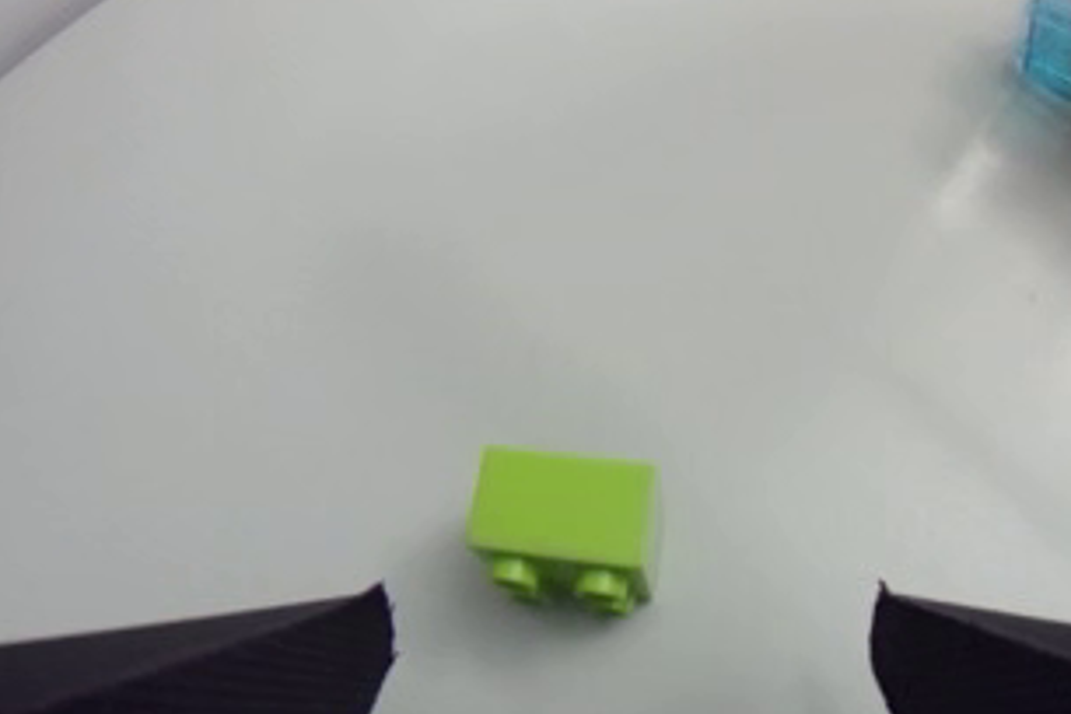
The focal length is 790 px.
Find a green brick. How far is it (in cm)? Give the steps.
Pixel: (565, 533)
Endpoints: (471, 520), (656, 542)
Apparent size = √((656 − 471)² + (542 − 520)²) = 186 px
True size ≈ 3.3 cm
Distance = focal length × true size / apparent size = 790 × 3.3 / 186 = 14.0 cm
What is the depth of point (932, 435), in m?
0.169
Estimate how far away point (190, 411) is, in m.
0.189
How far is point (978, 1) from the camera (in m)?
0.229
